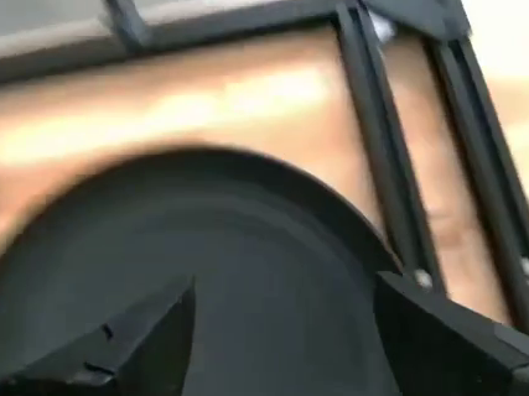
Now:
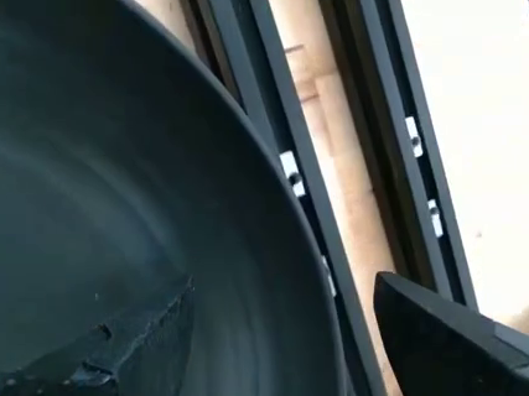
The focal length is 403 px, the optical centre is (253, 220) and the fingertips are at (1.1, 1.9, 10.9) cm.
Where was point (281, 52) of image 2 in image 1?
[424, 216]
